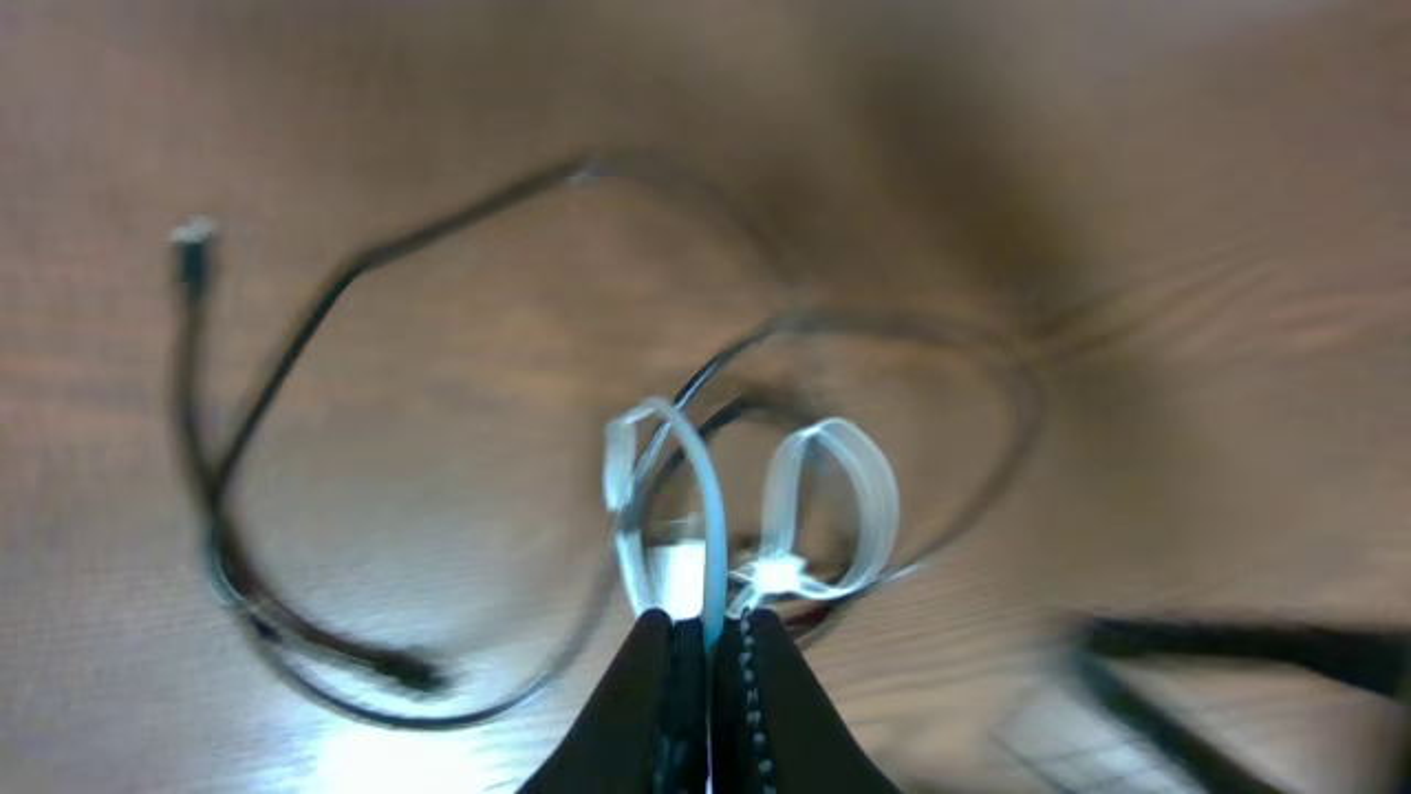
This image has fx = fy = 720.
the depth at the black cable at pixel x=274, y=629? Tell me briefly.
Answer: 25.5cm from the camera.
